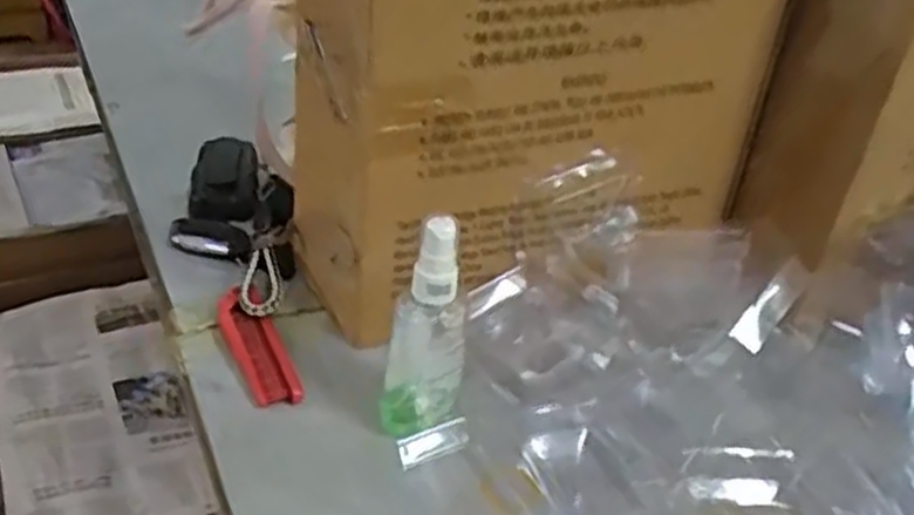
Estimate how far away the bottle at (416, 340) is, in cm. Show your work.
Endpoints: (446, 214), (412, 436)
Physical span ~ 12.2 cm
Span in the image = sqrt((446 - 412)**2 + (436 - 214)**2) = 225 px
Focal length ~ 920 px
Distance = focal length * physical span / span in the image = 920 * 12.2 / 225 = 49.9 cm
